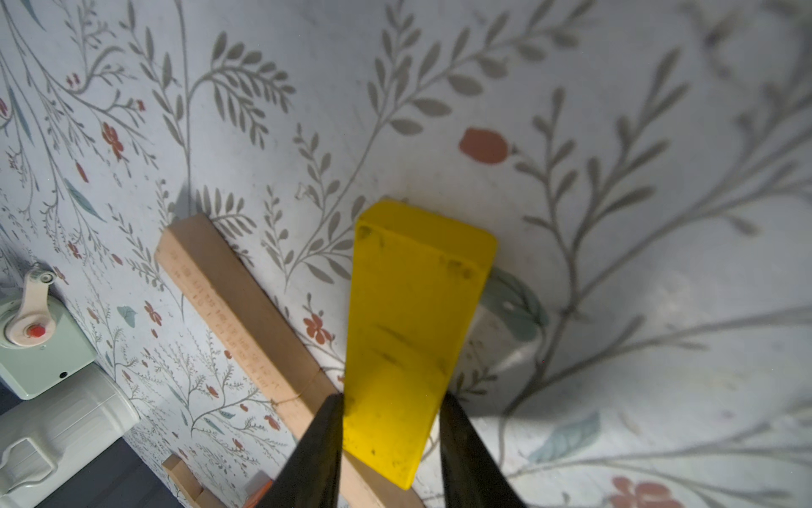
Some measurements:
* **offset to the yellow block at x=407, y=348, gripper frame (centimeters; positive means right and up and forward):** 0.3, 3.4, -0.7
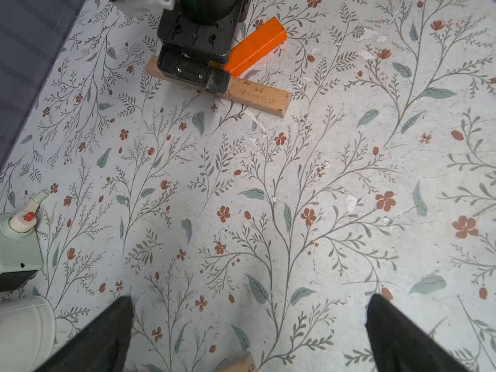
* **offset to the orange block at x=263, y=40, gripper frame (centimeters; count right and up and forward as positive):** 1.9, 9.1, 27.0
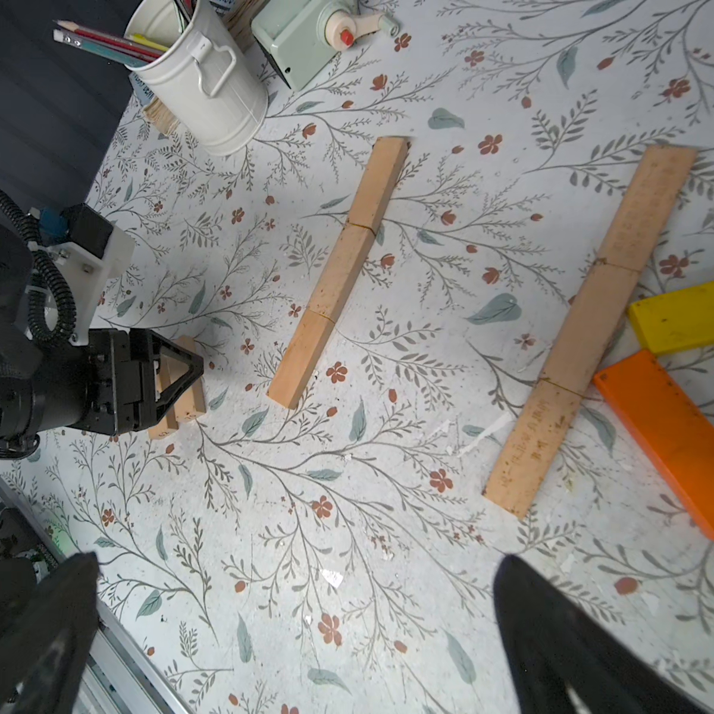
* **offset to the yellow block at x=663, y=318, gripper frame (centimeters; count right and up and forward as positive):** 20.1, 0.3, 14.5
